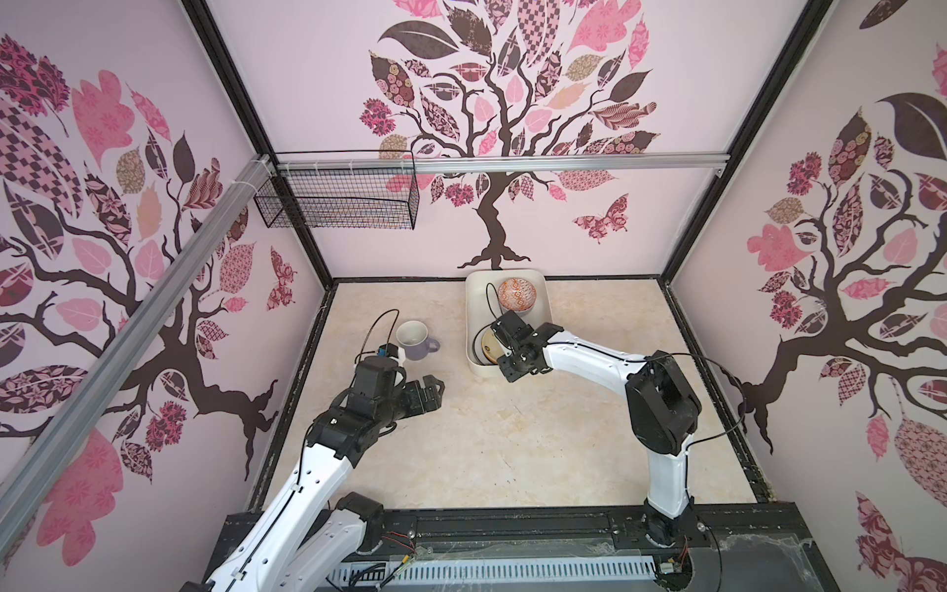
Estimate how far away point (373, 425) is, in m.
0.546
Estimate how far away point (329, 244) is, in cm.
131.9
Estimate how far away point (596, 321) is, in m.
1.142
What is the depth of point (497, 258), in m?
1.222
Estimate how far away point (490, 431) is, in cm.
90.0
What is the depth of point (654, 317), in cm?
113.7
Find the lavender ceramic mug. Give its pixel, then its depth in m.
(413, 337), 1.051 m
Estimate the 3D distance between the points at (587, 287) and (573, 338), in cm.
62.0
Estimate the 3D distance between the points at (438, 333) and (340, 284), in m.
0.413
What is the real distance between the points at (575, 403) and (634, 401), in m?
0.440
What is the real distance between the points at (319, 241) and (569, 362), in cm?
91.0
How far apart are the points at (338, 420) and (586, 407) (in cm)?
63.9
